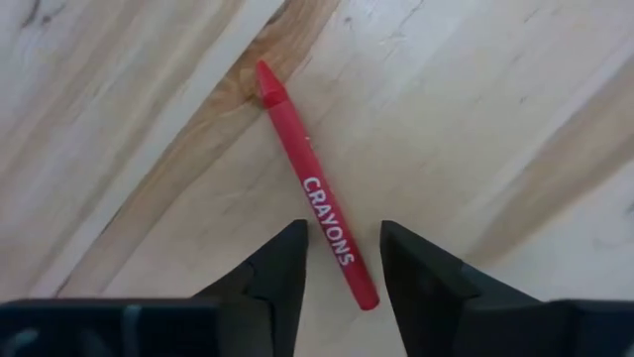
Question: Could you tell me how far apart the red crayon at <316, 183> and the surface at <17, 77> really are?
Answer: 92 mm.

Question: Is the camera more than 200 mm away from the surface at <216, 261>? Answer yes or no.
Answer: No.

Question: Work out how far the red crayon at <316, 183> is from the camera's viewpoint.
Answer: 99 mm.

Question: At what distance from the camera does the surface at <17, 77> appear?
Answer: 92 mm.

Question: Does the surface at <136, 275> lie farther from the camera than the surface at <449, 305>? Answer yes or no.
Answer: Yes.

Question: Distance, the surface at <390, 316> to the surface at <136, 275>?
Answer: 91 mm.

Question: i need the depth for the surface at <181, 203>
Answer: 104 mm.

